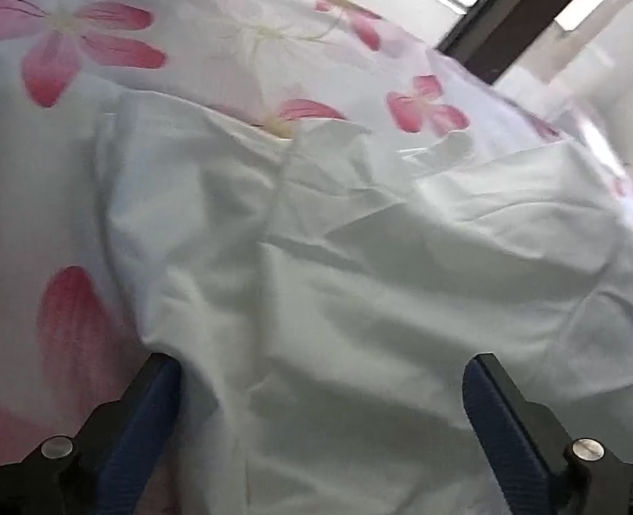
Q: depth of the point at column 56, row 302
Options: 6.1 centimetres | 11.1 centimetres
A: 11.1 centimetres
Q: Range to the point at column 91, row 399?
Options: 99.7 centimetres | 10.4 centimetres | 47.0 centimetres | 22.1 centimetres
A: 10.4 centimetres
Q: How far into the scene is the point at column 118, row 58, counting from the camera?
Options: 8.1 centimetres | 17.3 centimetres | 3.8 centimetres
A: 17.3 centimetres
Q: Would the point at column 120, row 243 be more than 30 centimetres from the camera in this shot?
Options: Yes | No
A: No
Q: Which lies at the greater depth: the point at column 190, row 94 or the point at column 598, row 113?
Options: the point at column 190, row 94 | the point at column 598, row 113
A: the point at column 598, row 113
